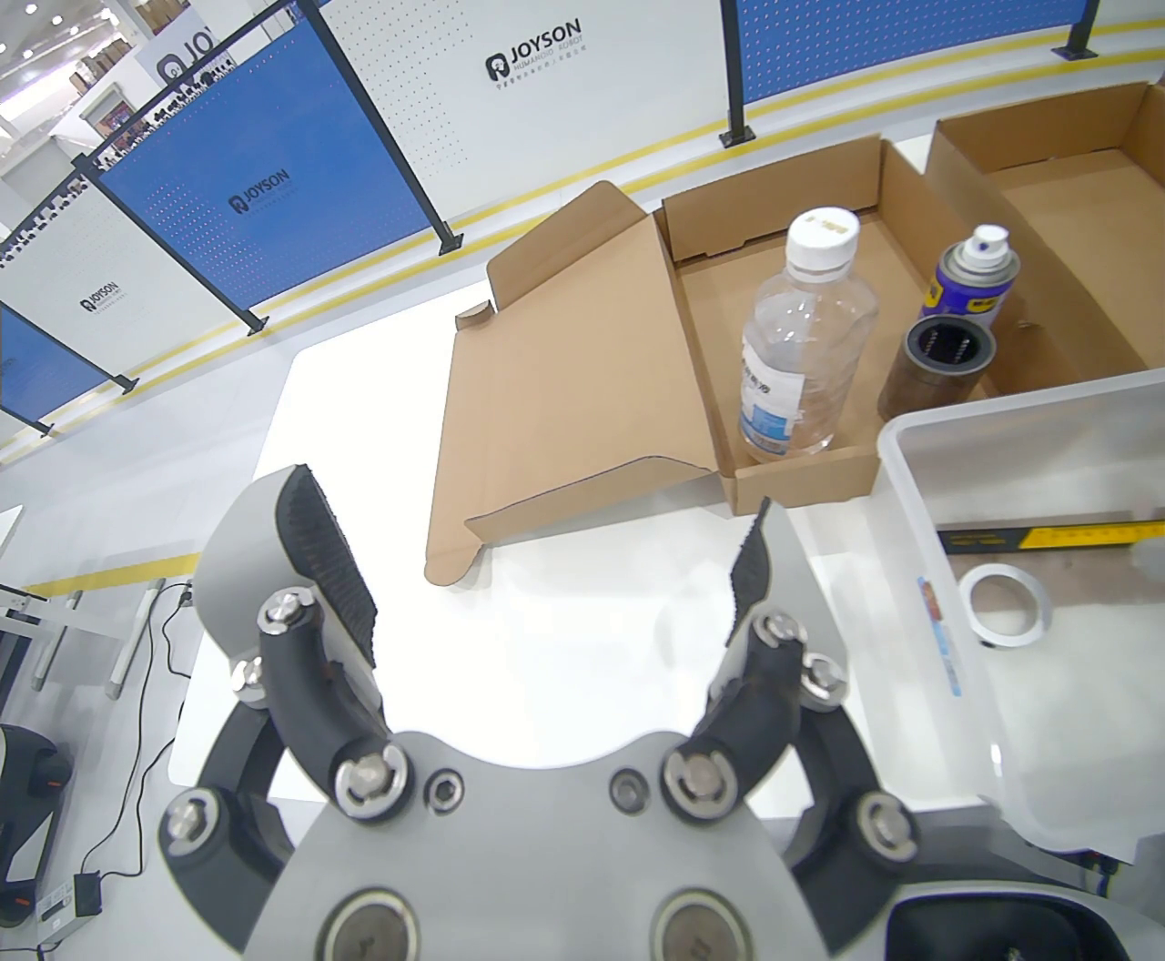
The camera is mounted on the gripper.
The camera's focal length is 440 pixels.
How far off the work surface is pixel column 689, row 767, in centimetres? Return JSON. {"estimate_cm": 26.2}
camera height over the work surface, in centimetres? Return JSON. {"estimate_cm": 33.5}
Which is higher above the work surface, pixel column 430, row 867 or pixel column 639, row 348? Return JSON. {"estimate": "pixel column 430, row 867"}
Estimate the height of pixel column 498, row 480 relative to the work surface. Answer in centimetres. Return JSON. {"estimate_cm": 1.7}
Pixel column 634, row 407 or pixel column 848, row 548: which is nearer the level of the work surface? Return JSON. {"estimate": "pixel column 848, row 548"}
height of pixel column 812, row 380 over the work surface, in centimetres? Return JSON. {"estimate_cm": 10.9}
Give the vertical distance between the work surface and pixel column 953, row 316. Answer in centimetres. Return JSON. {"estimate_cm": 7.4}
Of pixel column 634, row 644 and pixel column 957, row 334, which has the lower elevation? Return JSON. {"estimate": "pixel column 634, row 644"}
